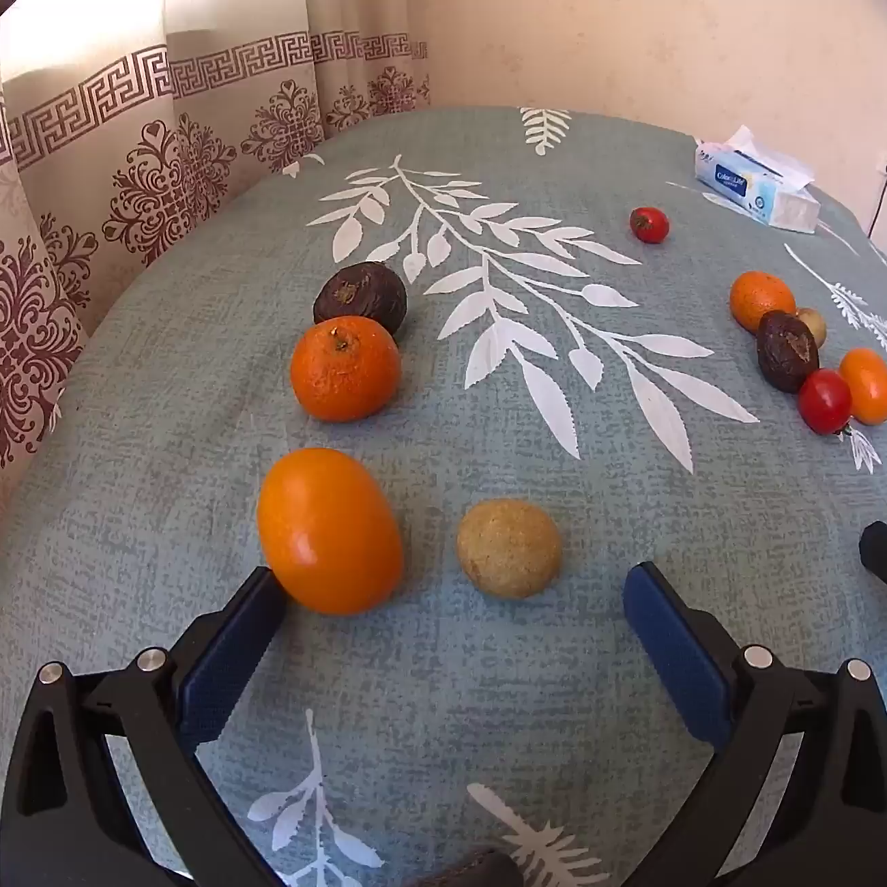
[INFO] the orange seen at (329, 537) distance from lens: 8.8 centimeters
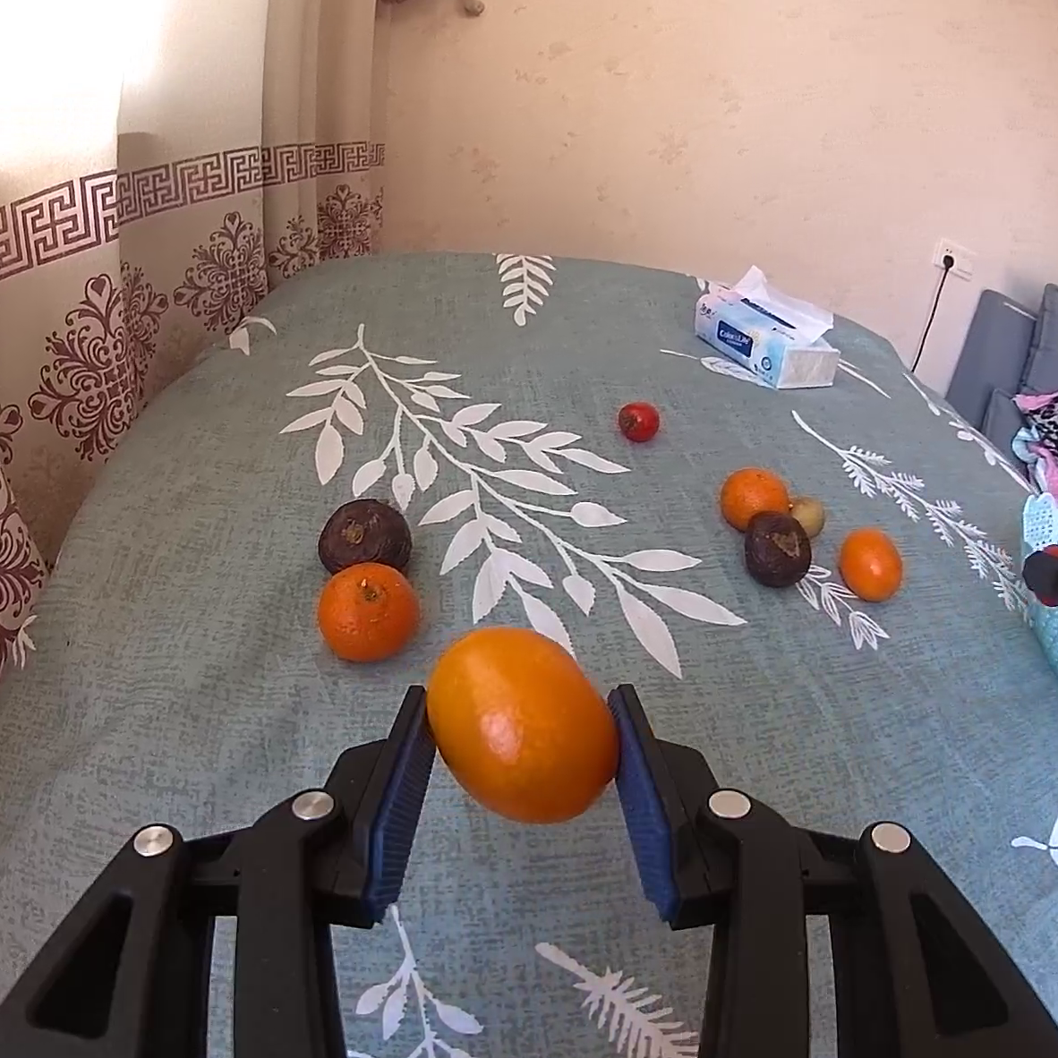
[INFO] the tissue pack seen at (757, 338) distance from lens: 43.3 centimeters
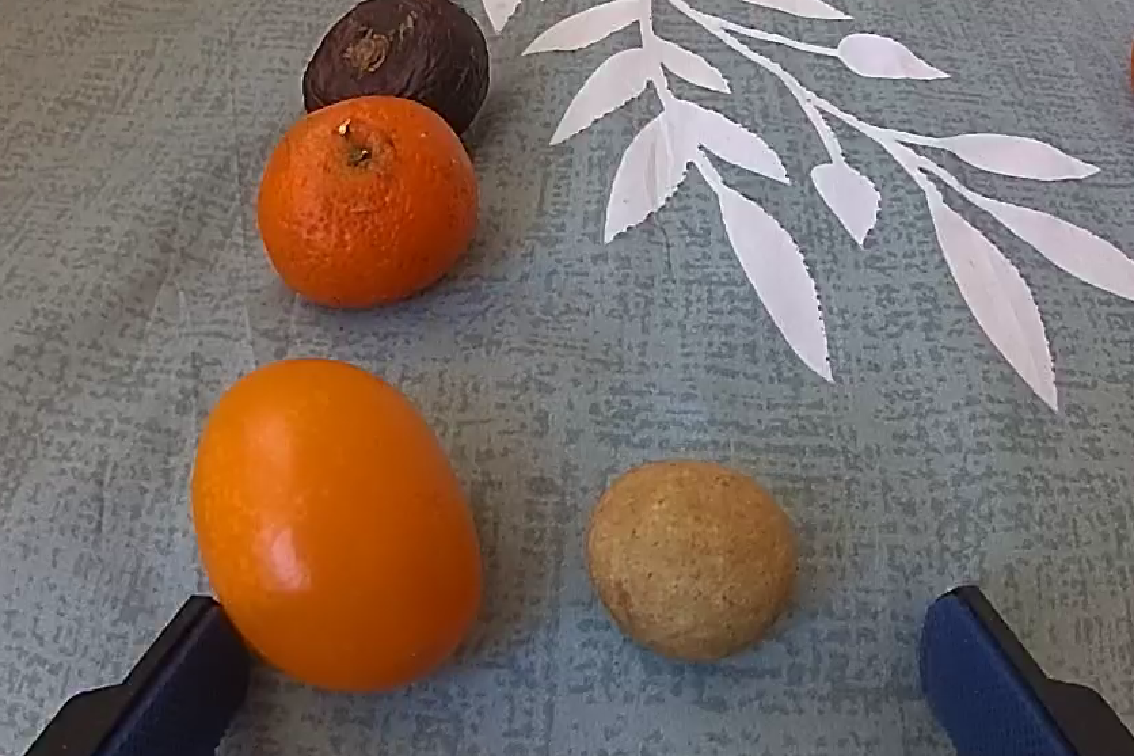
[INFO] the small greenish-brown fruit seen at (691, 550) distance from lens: 9.7 centimeters
